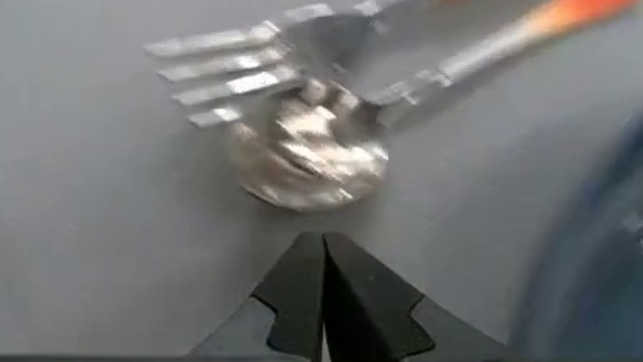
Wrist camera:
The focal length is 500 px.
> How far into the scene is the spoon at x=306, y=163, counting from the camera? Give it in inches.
I'd estimate 4.8 in.
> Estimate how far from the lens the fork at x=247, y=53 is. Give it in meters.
Roughly 0.133 m.
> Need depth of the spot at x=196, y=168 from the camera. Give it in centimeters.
12.9 cm or so.
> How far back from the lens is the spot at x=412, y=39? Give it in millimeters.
Roughly 159 mm.
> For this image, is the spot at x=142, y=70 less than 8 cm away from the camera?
No
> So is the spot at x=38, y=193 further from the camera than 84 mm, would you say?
Yes
